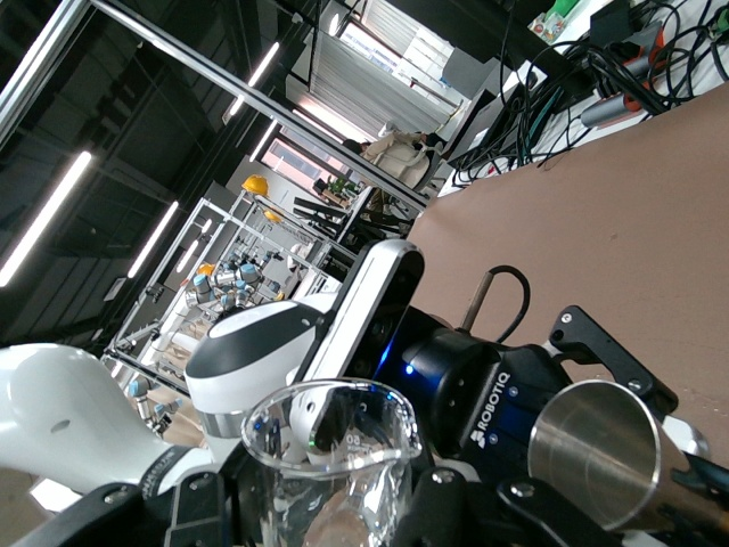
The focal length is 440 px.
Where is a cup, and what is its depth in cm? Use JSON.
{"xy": [335, 443], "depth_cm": 15.3}
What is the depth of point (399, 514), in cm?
12.1
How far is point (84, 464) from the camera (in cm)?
35.6
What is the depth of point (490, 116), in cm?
111.4
